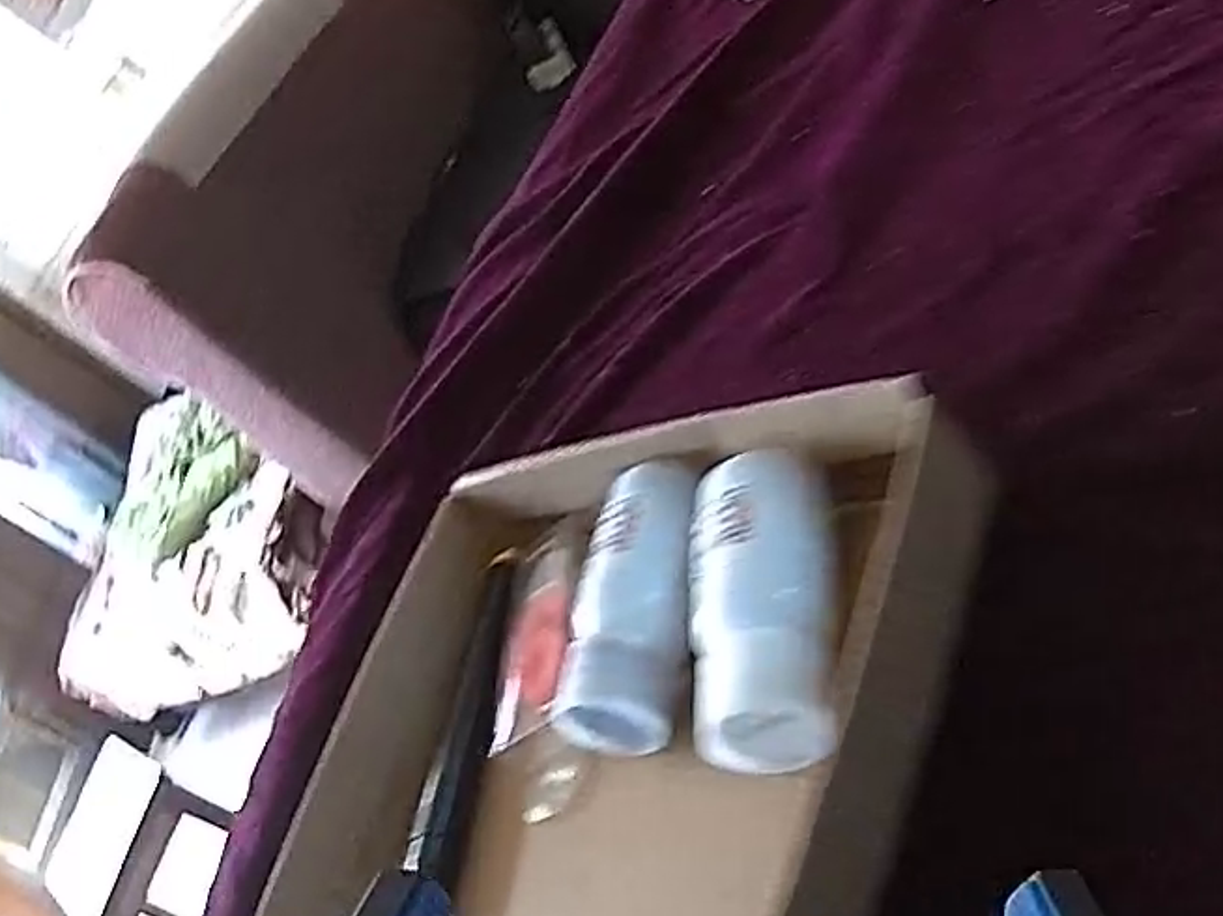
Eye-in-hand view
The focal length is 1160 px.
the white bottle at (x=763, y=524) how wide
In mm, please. About 32 mm
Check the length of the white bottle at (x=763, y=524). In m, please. About 0.079 m
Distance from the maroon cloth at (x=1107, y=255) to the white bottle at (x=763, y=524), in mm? About 117 mm
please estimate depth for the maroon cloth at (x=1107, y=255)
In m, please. About 0.280 m
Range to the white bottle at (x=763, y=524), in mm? About 268 mm
